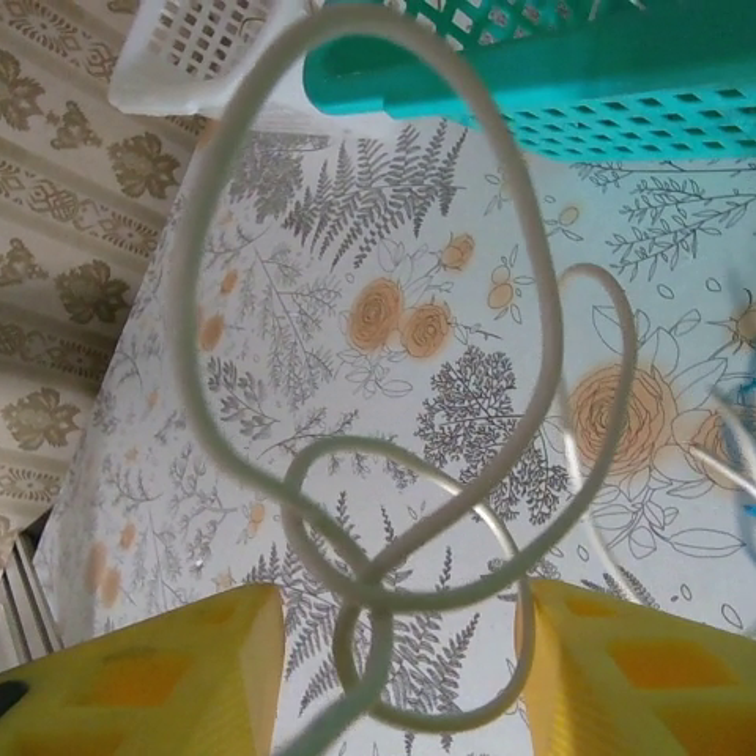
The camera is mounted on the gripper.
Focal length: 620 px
what's the in-plane offset to the teal basket near x=703, y=71 from the tool tip's line
Roughly is fine.
=> Right: 2 inches and up: 3 inches
In the direction the gripper is pointing, how far off is the teal basket near x=703, y=71? Roughly is fine.
=> 2 inches
